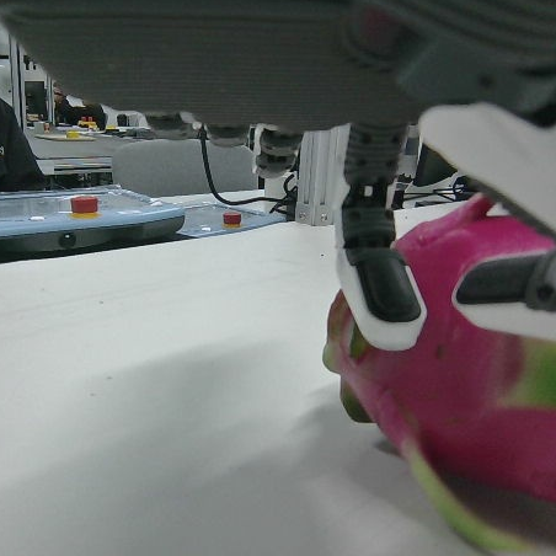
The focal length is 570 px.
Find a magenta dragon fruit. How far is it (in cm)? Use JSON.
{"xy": [498, 409], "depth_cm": 17.5}
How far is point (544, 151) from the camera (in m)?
0.082
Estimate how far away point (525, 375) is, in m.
0.169
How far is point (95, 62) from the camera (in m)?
0.086
